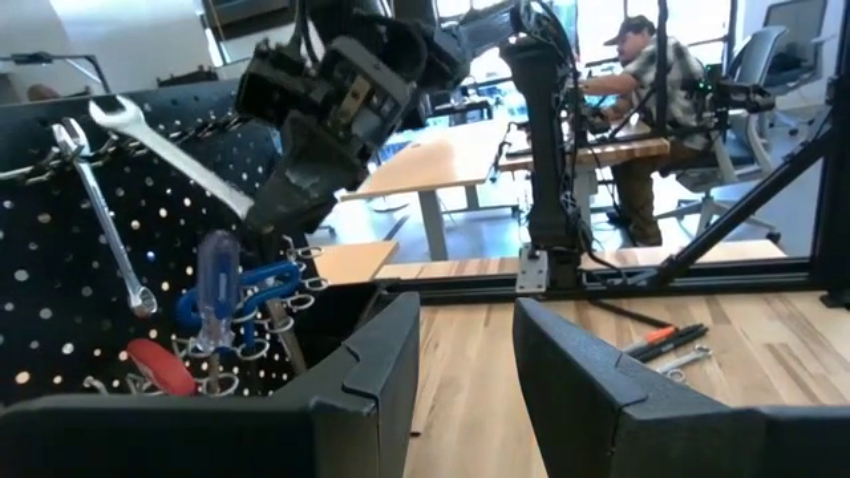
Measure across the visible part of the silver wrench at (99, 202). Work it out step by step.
True size ~ 13.0 cm
Edge pixels: (62, 119), (149, 314)
Size in pixels = sqrt((149 - 62)**2 + (314 - 119)**2) = 214 px
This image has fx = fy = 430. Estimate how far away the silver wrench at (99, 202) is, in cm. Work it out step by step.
Distance from the camera = focal length * true size / size in pixels = 430 * 13.0 / 214 = 26.1 cm
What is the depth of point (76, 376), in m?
0.26
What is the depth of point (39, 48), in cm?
338.3
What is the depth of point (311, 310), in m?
0.47
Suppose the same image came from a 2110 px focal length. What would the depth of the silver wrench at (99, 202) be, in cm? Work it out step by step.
Distance from the camera = focal length * true size / size in pixels = 2110 * 13.0 / 214 = 128.2 cm
